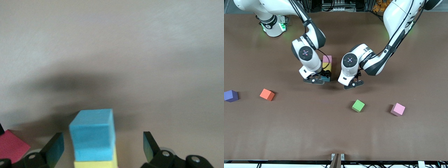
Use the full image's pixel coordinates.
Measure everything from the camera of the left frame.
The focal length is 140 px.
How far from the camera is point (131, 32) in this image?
213mm

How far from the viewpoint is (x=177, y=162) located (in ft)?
0.329

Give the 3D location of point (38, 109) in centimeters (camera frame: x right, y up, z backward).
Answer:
(-13.9, -4.7, -25.3)

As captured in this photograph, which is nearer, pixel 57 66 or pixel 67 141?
pixel 57 66

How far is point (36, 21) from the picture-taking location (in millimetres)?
221

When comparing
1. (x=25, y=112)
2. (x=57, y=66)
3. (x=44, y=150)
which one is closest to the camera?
(x=44, y=150)

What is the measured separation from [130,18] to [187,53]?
106 mm

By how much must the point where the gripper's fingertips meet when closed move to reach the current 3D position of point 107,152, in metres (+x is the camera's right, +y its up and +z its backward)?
(0.004, -0.034, -0.021)

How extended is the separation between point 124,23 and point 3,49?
21.5 centimetres

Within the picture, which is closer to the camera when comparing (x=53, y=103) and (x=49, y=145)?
(x=49, y=145)

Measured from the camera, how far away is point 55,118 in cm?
25.3

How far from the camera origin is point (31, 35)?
22.6 cm

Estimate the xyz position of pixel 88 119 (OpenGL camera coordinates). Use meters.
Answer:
(-0.035, -0.051, -0.199)

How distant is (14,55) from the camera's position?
0.773ft

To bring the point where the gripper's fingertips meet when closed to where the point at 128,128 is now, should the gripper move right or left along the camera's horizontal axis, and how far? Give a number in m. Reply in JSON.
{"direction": "right", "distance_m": 0.040}

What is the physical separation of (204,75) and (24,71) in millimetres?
308

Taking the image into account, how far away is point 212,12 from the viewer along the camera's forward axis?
0.650ft

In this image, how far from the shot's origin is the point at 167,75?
223 mm

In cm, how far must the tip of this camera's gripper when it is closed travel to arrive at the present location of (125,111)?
8.5

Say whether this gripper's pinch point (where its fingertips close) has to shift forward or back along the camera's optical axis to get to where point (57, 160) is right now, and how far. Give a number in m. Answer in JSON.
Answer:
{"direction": "back", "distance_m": 0.033}

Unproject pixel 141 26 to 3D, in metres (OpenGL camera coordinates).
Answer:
(0.044, 0.090, -0.210)

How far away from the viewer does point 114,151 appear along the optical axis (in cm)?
22.9

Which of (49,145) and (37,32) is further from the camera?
(37,32)

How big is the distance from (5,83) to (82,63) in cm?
15.3

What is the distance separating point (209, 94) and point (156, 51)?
114 mm

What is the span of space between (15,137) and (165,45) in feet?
1.065

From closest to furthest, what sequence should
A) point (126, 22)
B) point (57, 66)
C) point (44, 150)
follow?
point (44, 150) < point (126, 22) < point (57, 66)
